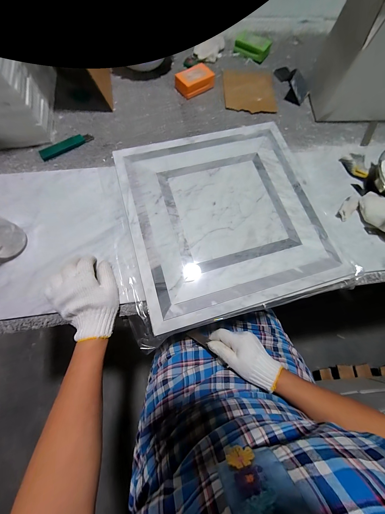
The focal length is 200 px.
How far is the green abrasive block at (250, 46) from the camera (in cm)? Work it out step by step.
Endpoints: (235, 38), (268, 53)
Real size ≈ 10.8 cm
Apparent size = √((268 − 235)² + (53 − 38)²) = 36 px
Depth = focal length × real size / apparent size = 200 × 10.8 / 36 = 60.0 cm
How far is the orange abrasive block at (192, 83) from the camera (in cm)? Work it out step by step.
Endpoints: (176, 89), (213, 72)
Real size ≈ 10.9 cm
Apparent size = √((213 − 176)² + (89 − 72)²) = 41 px
Depth = focal length × real size / apparent size = 200 × 10.9 / 41 = 53.2 cm
